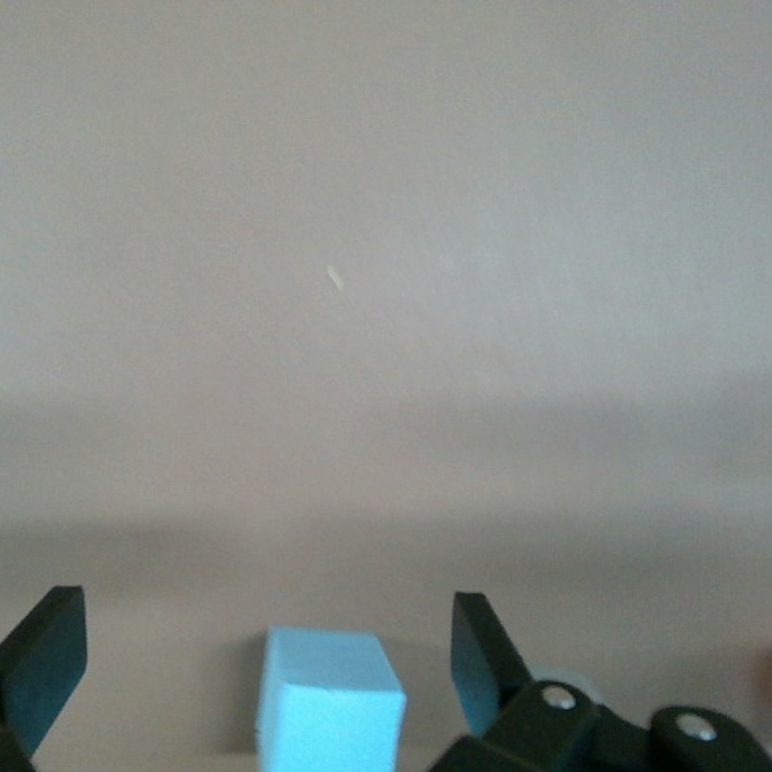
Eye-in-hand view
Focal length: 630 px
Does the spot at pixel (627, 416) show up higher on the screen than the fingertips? yes
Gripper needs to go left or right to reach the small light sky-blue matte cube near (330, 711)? right
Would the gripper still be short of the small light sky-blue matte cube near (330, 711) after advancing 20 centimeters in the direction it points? no
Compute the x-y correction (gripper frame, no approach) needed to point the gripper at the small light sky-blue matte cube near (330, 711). 1.9 centimeters to the right, then 8.1 centimeters down
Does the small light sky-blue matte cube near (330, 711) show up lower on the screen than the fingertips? yes
